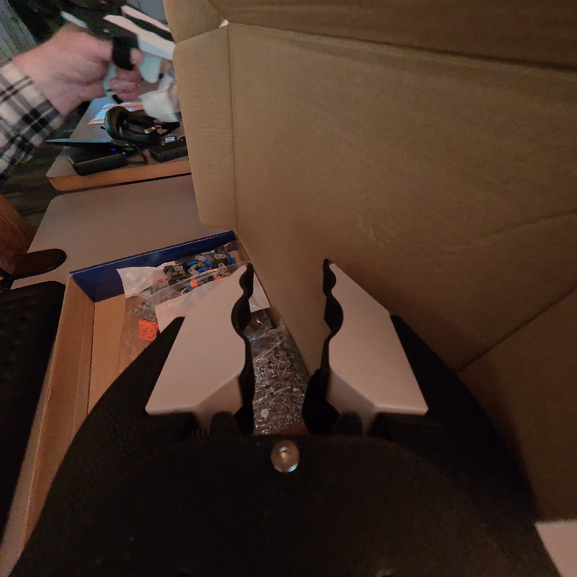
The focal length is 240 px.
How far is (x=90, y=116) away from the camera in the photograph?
852 millimetres

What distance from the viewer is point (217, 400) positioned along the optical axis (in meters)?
0.07

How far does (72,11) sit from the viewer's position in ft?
0.99

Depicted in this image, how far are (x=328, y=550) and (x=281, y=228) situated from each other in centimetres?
21.3

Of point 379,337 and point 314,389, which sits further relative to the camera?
point 314,389

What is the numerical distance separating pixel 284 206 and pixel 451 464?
0.20 metres

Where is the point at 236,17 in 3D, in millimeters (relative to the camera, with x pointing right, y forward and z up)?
(-39, 179, 201)

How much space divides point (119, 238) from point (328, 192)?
0.45 metres

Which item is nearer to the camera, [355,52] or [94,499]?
[94,499]

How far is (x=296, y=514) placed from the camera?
1.65 inches

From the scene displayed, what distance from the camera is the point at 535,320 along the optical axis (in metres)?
0.07

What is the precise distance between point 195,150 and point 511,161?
0.30m

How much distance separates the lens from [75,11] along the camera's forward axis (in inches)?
11.84

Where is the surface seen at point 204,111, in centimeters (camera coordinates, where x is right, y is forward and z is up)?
(-8.9, 25.7, 18.7)

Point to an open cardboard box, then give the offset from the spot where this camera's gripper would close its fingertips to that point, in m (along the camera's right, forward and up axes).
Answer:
(78, 337), offset (-0.246, 0.130, -0.072)

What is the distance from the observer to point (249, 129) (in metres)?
0.23

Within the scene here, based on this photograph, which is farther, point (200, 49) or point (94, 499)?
point (200, 49)

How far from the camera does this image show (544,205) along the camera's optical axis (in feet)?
0.20
